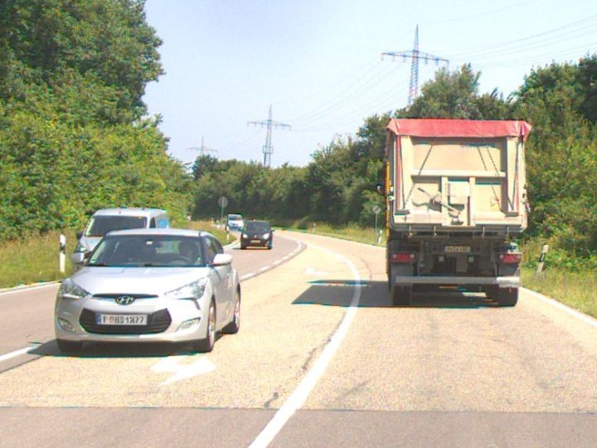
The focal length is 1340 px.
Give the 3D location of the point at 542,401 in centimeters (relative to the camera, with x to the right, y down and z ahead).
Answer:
(213, 149, 1157)

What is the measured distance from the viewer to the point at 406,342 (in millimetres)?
17277

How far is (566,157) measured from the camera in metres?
63.3

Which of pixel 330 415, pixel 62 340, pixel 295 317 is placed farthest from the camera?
pixel 295 317

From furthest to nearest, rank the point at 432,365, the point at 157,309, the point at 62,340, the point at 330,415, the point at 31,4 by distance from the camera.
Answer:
the point at 31,4 > the point at 62,340 > the point at 157,309 > the point at 432,365 > the point at 330,415

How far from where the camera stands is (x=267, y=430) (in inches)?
396

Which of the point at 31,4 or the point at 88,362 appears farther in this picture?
the point at 31,4

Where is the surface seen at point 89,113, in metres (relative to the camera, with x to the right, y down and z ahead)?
(-10.08, -5.14, 67.38)

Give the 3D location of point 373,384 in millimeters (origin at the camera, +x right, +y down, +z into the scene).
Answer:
(714, 1463, 12822)

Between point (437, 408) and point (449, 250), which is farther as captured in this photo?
point (449, 250)

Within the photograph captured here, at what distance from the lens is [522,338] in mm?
18011

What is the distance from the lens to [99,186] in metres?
61.9

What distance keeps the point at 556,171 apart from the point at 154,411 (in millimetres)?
53065

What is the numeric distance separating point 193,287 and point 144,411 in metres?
6.19

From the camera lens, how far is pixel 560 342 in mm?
17407

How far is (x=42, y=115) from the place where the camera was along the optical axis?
61004mm

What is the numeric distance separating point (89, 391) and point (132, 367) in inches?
78.9

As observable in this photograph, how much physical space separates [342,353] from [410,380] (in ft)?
9.29

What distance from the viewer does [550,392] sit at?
1224 centimetres

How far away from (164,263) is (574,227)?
42967 millimetres

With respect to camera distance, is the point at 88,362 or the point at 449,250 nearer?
the point at 88,362

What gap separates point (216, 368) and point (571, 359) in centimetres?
409

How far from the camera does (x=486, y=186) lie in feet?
79.0
